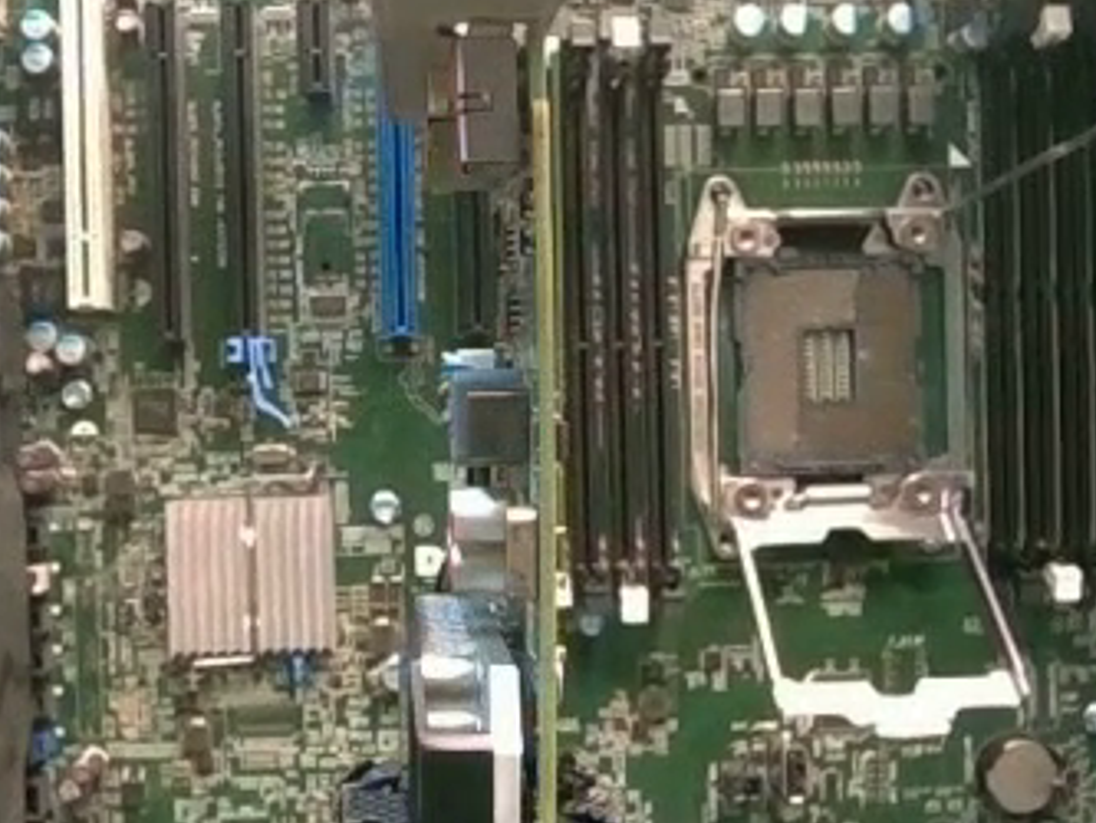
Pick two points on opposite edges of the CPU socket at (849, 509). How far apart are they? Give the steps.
Actual size ~ 13.9 cm
Endpoints: (803, 208), (884, 732)
Size in the image = sqrt((884 - 803)**2 + (732 - 208)**2) = 530 px
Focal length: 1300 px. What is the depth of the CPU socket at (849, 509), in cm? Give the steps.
Depth = focal length * actual size / size in the image = 1300 * 13.9 / 530 = 34.1 cm
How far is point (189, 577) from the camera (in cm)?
34.5
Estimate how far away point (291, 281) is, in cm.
35.1
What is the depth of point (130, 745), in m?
0.352
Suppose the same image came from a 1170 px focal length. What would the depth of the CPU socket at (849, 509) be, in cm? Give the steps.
Depth = focal length * actual size / size in the image = 1170 * 13.9 / 530 = 30.7 cm
